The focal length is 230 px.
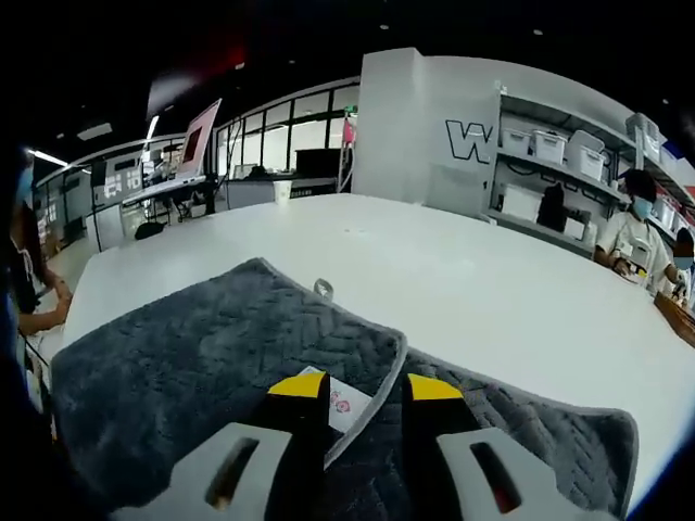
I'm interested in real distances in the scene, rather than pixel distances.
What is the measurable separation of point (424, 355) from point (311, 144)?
441.8cm

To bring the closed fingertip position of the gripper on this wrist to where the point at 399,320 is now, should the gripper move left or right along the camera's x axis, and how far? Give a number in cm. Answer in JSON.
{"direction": "right", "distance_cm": 2.7}

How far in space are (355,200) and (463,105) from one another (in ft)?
7.11

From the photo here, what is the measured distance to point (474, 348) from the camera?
0.621 feet

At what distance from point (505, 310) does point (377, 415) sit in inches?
8.63

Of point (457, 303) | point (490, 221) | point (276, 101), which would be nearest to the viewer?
point (457, 303)

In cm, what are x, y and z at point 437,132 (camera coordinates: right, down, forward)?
(87.1, -159.3, 217.1)

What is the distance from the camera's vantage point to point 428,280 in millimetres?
312

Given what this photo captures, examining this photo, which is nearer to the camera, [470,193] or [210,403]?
[210,403]

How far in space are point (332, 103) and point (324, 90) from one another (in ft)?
1.28

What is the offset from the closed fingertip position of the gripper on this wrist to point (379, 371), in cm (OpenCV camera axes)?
(0.2, 1.6, 2.5)

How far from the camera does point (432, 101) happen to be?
202.4cm

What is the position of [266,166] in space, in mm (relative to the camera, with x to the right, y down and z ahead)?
(-2147, -2399, 4503)

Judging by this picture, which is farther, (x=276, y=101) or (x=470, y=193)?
(x=276, y=101)

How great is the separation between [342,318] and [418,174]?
8.256ft

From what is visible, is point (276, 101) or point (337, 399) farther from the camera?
point (276, 101)

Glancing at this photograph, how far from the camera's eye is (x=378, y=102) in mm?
2190

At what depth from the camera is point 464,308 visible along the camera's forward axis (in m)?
0.25

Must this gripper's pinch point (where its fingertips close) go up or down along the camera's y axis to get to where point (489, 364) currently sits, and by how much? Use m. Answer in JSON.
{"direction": "down", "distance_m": 0.027}

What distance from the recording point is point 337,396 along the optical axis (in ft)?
0.42

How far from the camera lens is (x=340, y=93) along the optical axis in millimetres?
3043

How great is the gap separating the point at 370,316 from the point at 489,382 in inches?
5.15

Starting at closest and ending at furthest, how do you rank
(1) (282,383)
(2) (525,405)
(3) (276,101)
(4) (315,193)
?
(1) (282,383), (2) (525,405), (4) (315,193), (3) (276,101)

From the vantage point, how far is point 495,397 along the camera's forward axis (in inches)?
5.22

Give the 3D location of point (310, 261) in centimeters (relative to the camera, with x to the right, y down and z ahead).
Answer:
(-7.7, -1.6, 34.1)

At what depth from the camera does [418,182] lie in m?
2.39

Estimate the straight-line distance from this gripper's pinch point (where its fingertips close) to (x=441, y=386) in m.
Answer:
0.05
